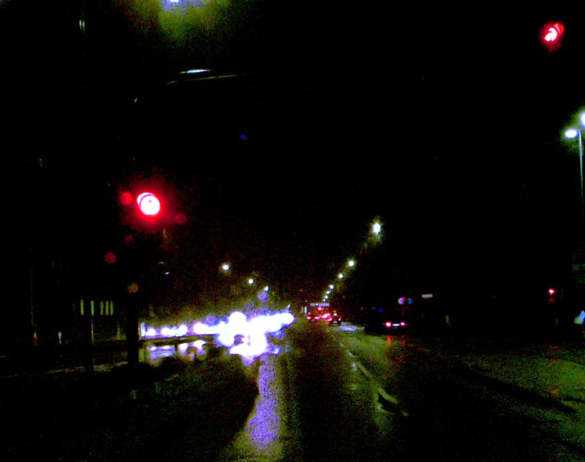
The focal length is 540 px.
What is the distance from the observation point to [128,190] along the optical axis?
9.12 m

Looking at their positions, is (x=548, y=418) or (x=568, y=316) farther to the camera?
(x=568, y=316)

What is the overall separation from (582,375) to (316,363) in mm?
7504

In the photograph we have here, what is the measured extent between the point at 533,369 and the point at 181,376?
9273 millimetres

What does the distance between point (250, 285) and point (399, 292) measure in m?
17.0

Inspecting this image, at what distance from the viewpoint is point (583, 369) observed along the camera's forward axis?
13550mm

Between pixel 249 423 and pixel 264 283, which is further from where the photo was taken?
pixel 264 283

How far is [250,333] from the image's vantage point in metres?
44.6

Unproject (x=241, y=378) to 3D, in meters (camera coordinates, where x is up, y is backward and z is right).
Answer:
(-3.54, -12.88, -1.24)

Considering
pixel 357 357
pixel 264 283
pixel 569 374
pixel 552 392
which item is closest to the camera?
pixel 552 392

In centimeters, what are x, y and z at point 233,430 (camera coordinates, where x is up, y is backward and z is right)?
(-271, -724, -81)

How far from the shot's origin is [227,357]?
16.9 metres

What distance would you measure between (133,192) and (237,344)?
27.7 feet

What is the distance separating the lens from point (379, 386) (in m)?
11.5

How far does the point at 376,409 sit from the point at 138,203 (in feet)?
16.7

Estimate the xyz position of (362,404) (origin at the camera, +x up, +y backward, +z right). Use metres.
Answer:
(-2.97, -9.15, 1.24)

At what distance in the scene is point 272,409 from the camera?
8660mm

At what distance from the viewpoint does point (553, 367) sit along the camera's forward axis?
1393 centimetres

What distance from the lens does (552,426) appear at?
702 centimetres

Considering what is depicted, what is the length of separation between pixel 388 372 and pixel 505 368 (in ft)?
10.5

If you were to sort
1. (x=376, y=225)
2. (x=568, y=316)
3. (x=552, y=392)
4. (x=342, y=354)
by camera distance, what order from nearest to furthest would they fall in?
(x=552, y=392) → (x=342, y=354) → (x=568, y=316) → (x=376, y=225)

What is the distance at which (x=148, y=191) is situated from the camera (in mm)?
9098
